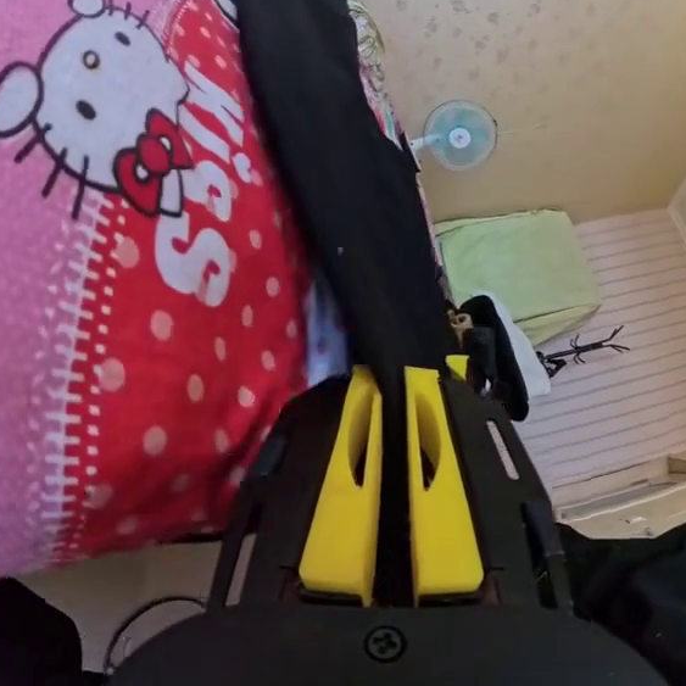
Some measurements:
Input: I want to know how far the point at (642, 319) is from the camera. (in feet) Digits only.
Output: 8.8
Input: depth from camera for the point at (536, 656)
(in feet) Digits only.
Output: 0.1
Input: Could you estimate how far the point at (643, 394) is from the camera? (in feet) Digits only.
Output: 8.4
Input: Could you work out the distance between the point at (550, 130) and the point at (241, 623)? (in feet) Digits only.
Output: 10.2
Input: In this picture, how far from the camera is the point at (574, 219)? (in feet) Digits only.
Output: 10.4
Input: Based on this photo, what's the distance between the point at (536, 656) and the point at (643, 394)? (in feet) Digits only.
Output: 12.9
